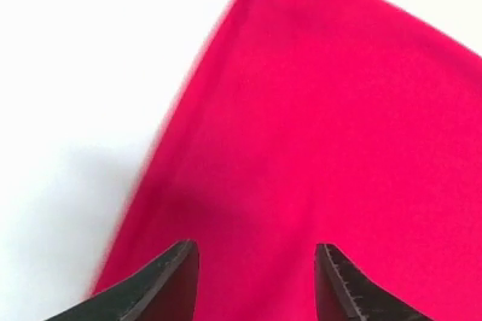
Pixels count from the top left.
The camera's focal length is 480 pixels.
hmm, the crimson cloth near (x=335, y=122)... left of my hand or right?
right
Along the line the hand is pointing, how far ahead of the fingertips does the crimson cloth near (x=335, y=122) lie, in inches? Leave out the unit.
4.1
